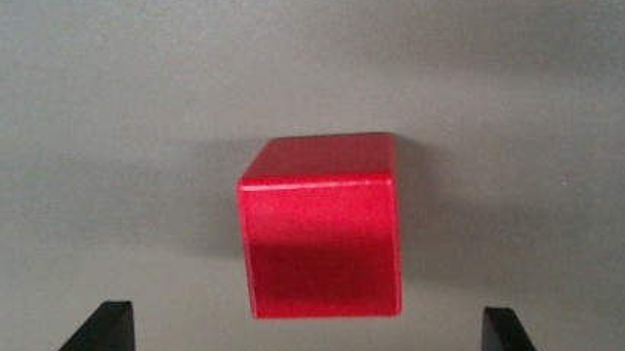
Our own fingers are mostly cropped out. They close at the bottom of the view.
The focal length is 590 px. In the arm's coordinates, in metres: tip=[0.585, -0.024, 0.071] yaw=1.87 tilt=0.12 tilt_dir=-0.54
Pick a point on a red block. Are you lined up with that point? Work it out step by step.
Red block: pixel (319, 215)
Going straight down, the gripper lands at: (323, 292)
Error right in the image ~ -0.001 m
Error up in the image ~ 0.027 m
Image right, in the arm's axes = (cos(yaw), sin(yaw)) = (cos(1.87), sin(1.87)) = (-0.295, 0.956)
Image up, in the arm's axes = (-sin(yaw), cos(yaw)) = (-0.956, -0.295)
Move = error right * image right + error up * image up = -0.001 * (-0.295, 0.956) + 0.027 * (-0.956, -0.295) = (-0.026, -0.009) m
New position = tip + move = (0.585, -0.024) + (-0.026, -0.009) = (0.559, -0.033) m
Distance to move = sqrt((-0.026)**2 + (-0.009)**2) = 0.028 m
Lined up (within 0.02 m)? 0.028 >= 0.02, so no
